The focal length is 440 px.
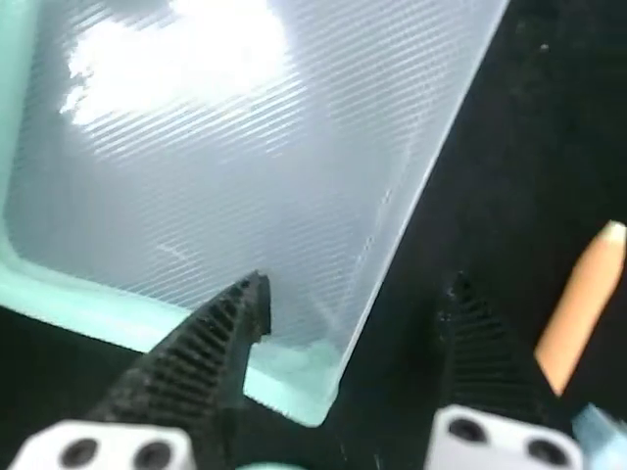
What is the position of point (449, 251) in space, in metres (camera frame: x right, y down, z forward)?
(0.042, 0.007, 0.134)

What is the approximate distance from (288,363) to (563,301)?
0.087 meters

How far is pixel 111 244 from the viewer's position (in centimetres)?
13.4

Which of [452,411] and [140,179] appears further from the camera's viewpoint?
[140,179]

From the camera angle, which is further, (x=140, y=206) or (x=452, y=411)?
(x=140, y=206)

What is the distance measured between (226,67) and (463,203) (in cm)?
7.7

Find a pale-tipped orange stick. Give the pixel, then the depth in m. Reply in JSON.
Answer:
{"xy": [581, 308], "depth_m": 0.131}

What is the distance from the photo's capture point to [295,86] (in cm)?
12.2

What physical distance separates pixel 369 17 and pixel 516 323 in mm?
101

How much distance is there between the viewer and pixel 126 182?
0.129m

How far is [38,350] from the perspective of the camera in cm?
14.3

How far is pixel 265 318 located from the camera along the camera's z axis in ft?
0.401

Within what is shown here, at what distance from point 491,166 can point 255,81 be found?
7.1cm

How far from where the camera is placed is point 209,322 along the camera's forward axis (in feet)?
0.346

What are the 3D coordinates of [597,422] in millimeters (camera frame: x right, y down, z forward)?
(92, 62, 142)

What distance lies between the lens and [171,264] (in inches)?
5.34

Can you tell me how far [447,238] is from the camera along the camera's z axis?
133mm

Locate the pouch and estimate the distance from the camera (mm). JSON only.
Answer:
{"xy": [216, 148], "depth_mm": 127}
